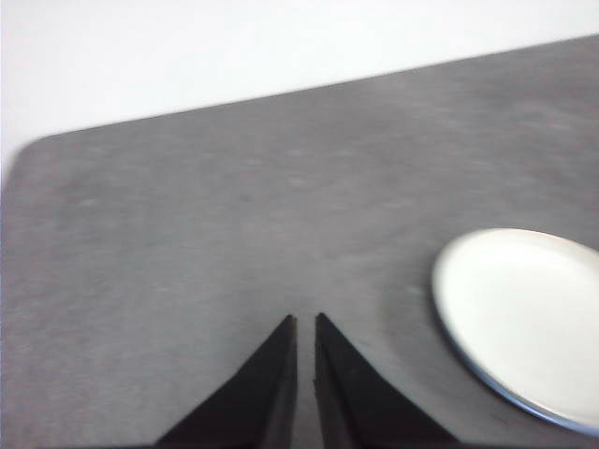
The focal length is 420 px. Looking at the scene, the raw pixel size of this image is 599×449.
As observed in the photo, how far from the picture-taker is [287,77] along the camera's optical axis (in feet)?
2.52

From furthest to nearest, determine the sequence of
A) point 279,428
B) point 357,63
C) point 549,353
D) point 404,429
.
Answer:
point 357,63 > point 549,353 > point 279,428 > point 404,429

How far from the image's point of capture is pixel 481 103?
72.0 centimetres

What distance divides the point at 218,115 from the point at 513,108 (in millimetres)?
496

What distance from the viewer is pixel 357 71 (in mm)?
802

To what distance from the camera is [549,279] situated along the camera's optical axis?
1.439ft

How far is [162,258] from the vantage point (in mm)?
504

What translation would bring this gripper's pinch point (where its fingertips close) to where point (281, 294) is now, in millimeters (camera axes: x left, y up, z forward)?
(28, -45, 332)

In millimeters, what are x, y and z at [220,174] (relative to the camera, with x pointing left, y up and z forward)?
(126, 74, 620)

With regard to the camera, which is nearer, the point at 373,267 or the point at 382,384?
the point at 382,384

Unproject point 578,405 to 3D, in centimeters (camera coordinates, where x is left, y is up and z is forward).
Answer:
(-22.4, -14.9, 35.0)

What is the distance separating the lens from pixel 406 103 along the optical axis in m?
0.74

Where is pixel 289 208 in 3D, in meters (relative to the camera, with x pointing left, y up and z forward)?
(0.022, 0.022, 0.556)

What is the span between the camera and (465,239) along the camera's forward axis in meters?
0.48

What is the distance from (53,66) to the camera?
0.65 metres

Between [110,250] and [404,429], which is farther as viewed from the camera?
[110,250]

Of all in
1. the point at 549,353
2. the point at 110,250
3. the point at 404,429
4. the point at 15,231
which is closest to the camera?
the point at 404,429

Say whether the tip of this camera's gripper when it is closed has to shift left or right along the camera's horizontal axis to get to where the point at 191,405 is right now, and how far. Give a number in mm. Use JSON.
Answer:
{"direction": "left", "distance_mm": 101}

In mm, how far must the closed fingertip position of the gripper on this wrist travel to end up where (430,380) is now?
295

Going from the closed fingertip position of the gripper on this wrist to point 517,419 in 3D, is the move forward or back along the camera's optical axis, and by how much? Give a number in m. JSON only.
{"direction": "forward", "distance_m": 0.223}

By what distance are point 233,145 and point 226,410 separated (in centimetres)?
62.8

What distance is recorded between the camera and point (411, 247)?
49.4 centimetres

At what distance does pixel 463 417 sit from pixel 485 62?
2.330 feet

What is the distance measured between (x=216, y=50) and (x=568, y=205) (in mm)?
567

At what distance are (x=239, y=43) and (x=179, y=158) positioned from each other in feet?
0.72

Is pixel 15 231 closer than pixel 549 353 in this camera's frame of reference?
No

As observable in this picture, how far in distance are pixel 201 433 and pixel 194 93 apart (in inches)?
29.25
